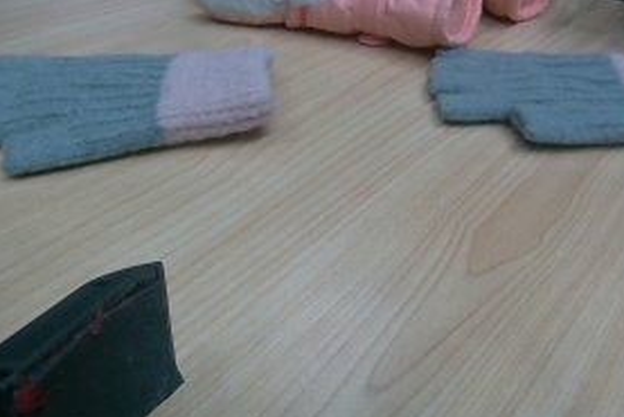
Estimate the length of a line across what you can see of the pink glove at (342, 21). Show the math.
Real size ~ 16.9 cm
Endpoints: (228, 21), (476, 21)
Size in pixels = 476 - 228 = 248 px
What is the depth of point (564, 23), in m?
0.366
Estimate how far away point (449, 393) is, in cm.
14.0
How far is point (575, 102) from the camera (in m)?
0.247
